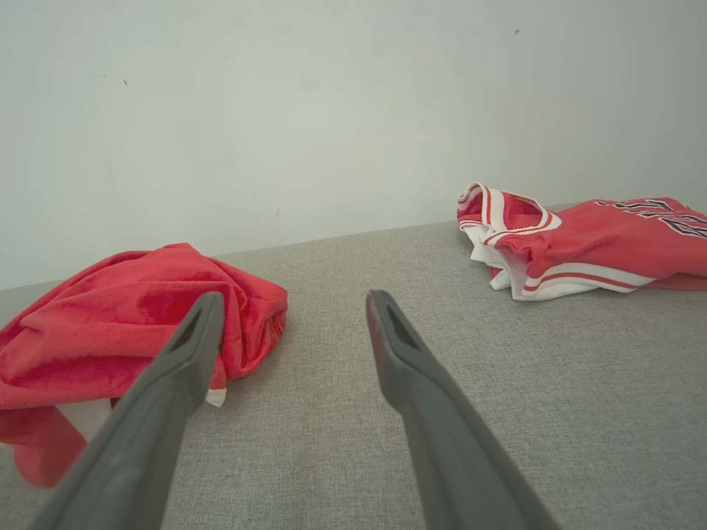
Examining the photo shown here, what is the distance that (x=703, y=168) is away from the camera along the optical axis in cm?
61.2

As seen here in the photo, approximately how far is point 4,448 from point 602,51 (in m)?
0.80

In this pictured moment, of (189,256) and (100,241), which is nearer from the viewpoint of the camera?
(189,256)

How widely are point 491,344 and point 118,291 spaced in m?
0.24

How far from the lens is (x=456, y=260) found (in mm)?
360

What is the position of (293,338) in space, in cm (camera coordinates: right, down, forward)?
(-4.8, 5.7, 27.6)

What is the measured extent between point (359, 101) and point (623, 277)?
42.3cm

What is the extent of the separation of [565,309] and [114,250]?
0.71 m

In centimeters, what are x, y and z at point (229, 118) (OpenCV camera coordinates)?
(-19.5, -23.1, 55.7)

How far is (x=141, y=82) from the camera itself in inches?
20.84

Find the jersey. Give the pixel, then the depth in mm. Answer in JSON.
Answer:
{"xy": [593, 243], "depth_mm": 270}

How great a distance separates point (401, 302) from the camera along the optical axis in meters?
0.30

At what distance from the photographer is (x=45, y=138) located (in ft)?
1.81

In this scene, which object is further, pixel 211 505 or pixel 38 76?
pixel 38 76

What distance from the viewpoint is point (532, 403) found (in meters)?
0.21

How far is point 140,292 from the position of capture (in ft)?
0.59

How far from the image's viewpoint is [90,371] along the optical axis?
6.39 inches

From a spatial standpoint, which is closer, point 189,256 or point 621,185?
point 189,256
